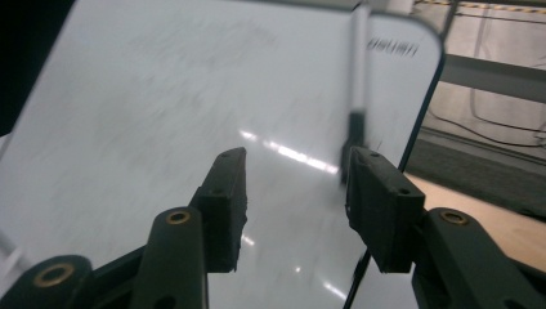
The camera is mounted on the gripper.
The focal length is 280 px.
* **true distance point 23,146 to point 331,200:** 34.3 centimeters
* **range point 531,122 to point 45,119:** 218.1 centimeters
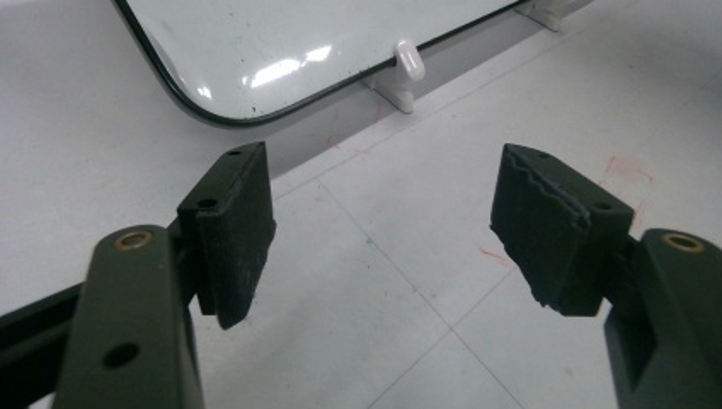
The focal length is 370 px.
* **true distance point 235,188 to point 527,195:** 7.2 centimeters
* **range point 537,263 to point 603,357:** 9.2 centimeters
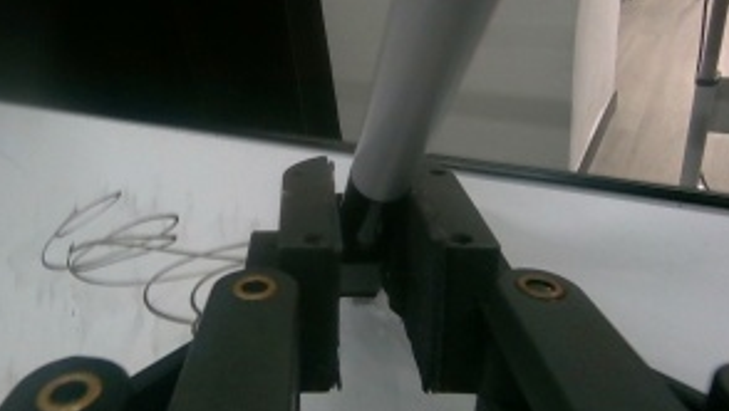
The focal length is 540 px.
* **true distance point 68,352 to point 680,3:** 399.8 centimeters
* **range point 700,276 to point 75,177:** 18.2 centimeters
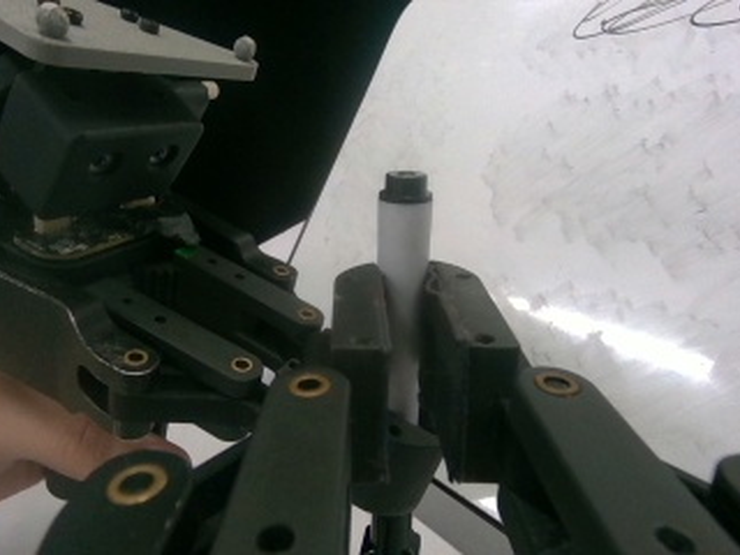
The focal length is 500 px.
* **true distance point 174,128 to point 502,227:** 16.9 centimeters
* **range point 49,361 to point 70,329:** 1.6 centimeters
